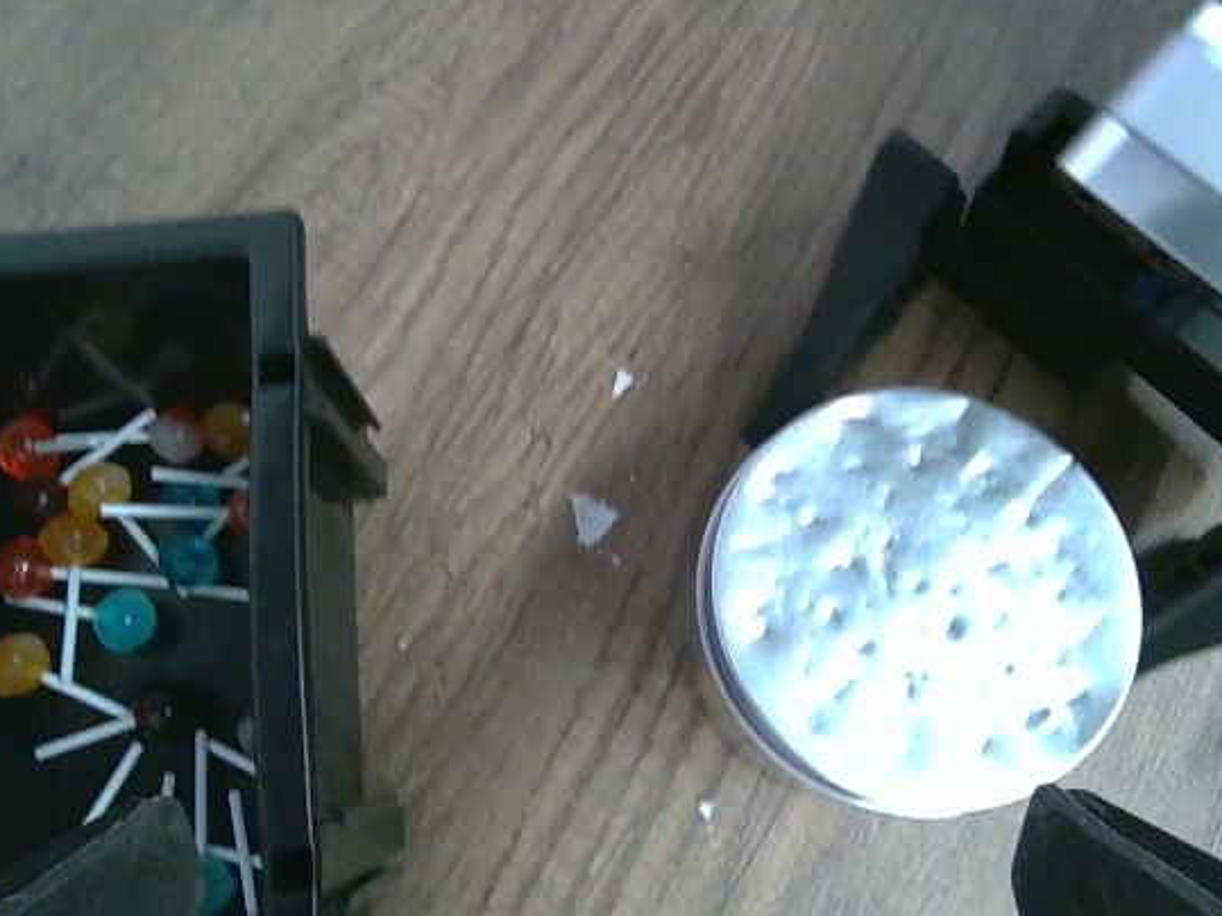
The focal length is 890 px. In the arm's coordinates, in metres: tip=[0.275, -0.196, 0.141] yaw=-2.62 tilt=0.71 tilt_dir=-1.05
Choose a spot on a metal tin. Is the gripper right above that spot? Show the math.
Metal tin: at (919, 608)
Where the gripper would land: (613, 807)
Offset right in the image ≈ 0.058 m
Offset up in the image ≈ 0.037 m
Image right, in the arm's axes = (cos(yaw), sin(yaw)) = (cos(-2.62), sin(-2.62)) = (-0.867, -0.498)
Image up, in the arm's axes = (-sin(yaw), cos(yaw)) = (0.498, -0.867)
Move = offset right × image right + offset up × image up = 0.058 × (-0.867, -0.498) + 0.037 × (0.498, -0.867) = (-0.032, -0.061) m
Goal = tip + move = (0.275, -0.196) + (-0.032, -0.061) = (0.243, -0.257) m
Distance to move = √((-0.032)² + (-0.061)²) = 0.069 m
Lined up (within 0.02 m)? 0.069 ≥ 0.02, so no
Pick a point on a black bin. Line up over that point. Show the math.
Black bin: at (82, 329)
Where the gripper would land: (613, 807)
Offset right in the image ≈ -0.114 m
Offset up in the image ≈ 0.102 m
Image right, in the arm's axes = (cos(yaw), sin(yaw)) = (cos(-2.62), sin(-2.62)) = (-0.867, -0.498)
Image up, in the arm's axes = (-sin(yaw), cos(yaw)) = (0.498, -0.867)
Move = offset right × image right + offset up × image up = -0.114 × (-0.867, -0.498) + 0.102 × (0.498, -0.867) = (0.150, -0.032) m
Goal = tip + move = (0.275, -0.196) + (0.150, -0.032) = (0.425, -0.228) m
Distance to move = √(0.150² + (-0.032)²) = 0.153 m
Lined up to begin with (within 0.02 m)? 0.153 ≥ 0.02, so no
